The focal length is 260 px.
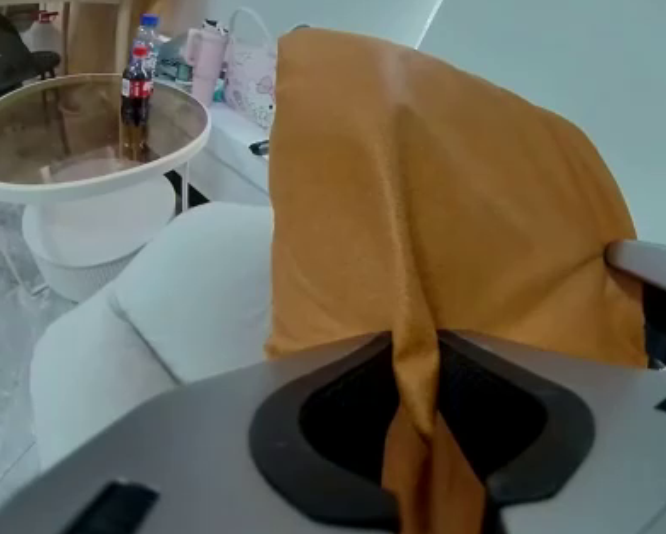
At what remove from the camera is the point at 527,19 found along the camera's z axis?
11.60 inches

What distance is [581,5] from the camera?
0.201 meters

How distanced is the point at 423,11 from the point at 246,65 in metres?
0.523

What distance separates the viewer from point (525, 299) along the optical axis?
111 mm

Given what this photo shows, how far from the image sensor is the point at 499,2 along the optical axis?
0.995 feet

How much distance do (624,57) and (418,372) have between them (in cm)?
80.1

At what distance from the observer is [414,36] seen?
484 mm

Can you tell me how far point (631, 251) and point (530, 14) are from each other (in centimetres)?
63.7

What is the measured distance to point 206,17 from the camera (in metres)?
0.749

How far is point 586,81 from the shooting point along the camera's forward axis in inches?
11.72

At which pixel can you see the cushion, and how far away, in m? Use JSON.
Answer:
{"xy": [423, 224], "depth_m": 0.108}

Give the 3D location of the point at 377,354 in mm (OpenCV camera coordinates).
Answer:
(14, 30, 88)

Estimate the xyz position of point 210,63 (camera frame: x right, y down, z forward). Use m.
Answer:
(-0.417, -0.579, 0.636)

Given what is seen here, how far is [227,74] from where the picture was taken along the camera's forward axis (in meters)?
0.671

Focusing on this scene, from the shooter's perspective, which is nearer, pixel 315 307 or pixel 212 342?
pixel 315 307

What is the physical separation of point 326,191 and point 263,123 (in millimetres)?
756

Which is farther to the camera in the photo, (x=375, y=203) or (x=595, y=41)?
(x=595, y=41)

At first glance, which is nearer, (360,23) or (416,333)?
(416,333)
